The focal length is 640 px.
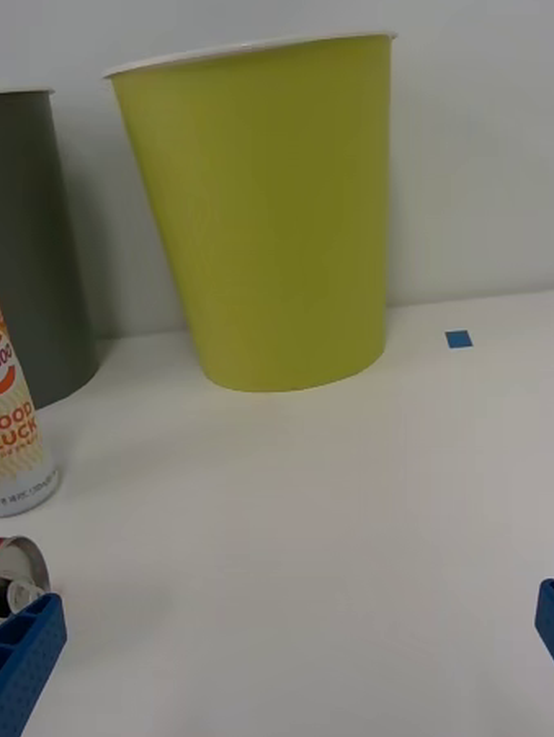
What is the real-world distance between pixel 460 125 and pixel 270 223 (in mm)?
247

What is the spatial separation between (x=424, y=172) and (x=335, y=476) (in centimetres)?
34.3

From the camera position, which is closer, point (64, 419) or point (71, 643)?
point (71, 643)

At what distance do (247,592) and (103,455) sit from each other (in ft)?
0.614

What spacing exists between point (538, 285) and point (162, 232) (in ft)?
1.225

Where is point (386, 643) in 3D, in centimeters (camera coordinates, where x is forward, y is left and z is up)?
(25.1, -4.5, -11.2)

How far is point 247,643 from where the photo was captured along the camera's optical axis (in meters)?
0.263

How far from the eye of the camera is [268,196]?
1.410 feet

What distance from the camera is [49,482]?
0.395m

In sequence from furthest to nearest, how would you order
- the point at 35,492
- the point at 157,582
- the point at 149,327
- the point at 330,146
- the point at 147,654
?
the point at 149,327 > the point at 330,146 > the point at 35,492 > the point at 157,582 > the point at 147,654

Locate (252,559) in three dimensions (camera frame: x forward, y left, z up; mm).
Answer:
(314, 12, -95)

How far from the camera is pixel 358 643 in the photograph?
25.4cm

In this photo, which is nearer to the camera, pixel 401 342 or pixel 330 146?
pixel 330 146

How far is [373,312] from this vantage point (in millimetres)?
503

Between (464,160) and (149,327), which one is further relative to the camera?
(149,327)

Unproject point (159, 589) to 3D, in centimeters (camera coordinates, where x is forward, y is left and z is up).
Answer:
(30.3, 5.7, -10.6)

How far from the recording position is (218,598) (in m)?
0.291

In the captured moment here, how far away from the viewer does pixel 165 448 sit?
434 mm

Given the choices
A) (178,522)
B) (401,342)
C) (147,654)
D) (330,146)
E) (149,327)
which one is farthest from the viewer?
(149,327)

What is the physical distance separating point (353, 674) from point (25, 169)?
0.418 meters

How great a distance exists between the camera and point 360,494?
352 mm

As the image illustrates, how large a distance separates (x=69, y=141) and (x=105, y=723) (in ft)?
1.681

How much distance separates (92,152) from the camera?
603 mm
